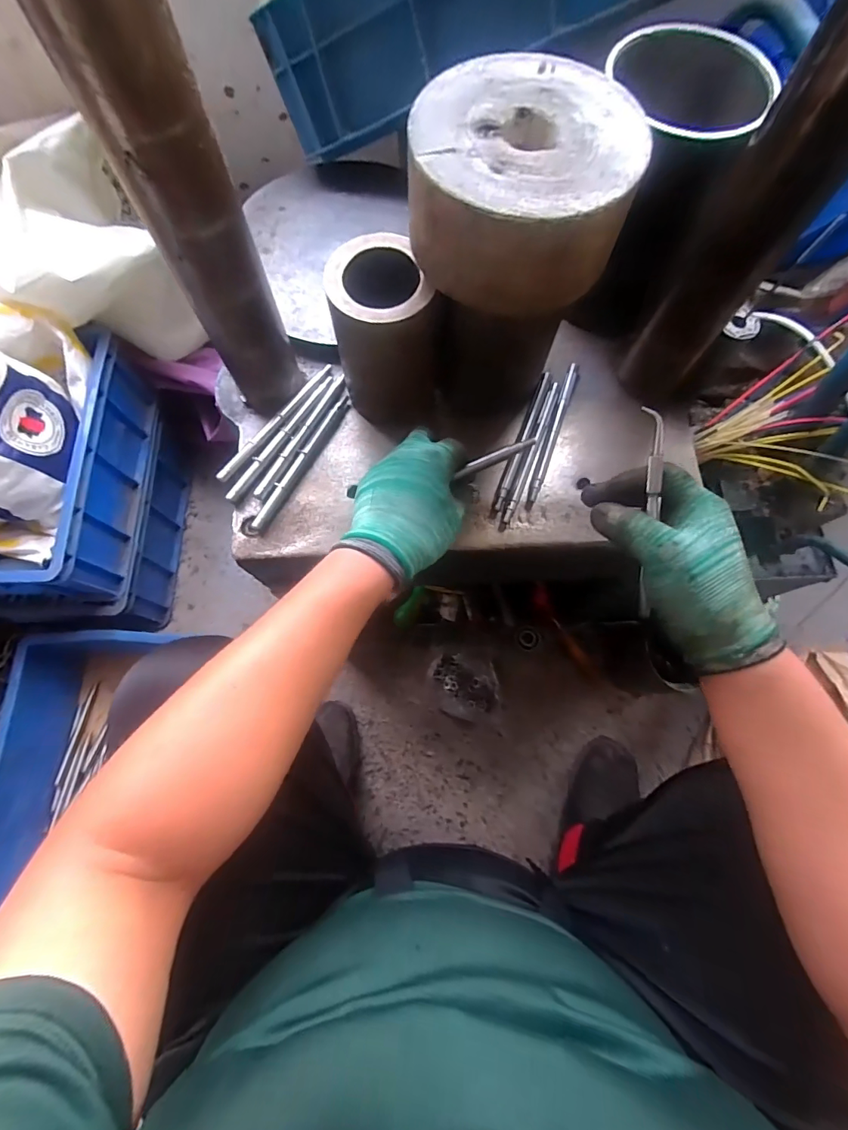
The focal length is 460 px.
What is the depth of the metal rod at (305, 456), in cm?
45.3
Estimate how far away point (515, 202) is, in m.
0.276
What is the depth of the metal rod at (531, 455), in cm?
45.9
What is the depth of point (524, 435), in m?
0.456
